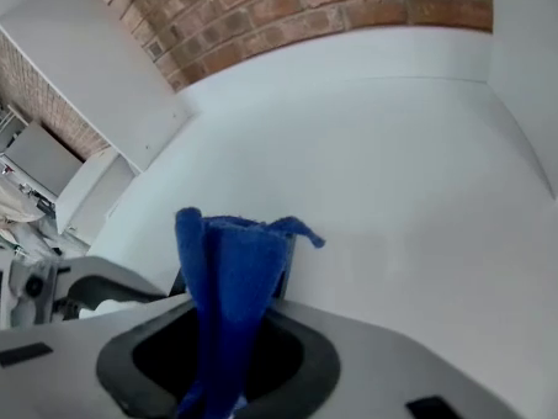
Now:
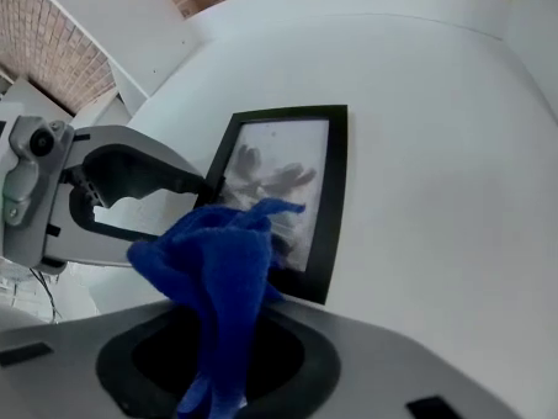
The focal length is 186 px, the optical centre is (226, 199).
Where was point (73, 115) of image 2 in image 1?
[82, 161]
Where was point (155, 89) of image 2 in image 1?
[148, 164]
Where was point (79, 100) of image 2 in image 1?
[88, 148]
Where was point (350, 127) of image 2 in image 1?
[298, 252]
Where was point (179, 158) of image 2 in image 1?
[144, 281]
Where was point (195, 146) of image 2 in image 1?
[169, 245]
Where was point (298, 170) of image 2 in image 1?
hidden
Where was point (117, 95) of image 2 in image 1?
[119, 155]
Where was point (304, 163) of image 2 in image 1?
hidden
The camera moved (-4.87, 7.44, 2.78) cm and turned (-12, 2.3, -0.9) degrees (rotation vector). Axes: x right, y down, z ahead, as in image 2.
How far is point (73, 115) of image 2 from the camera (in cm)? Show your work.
Match in image 1: (82, 161)
Lens distortion: too large to triangulate
Depth ≈ 163.9 cm
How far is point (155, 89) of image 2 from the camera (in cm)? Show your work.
Match in image 1: (148, 164)
Lens distortion: too large to triangulate
Depth ≈ 39.1 cm
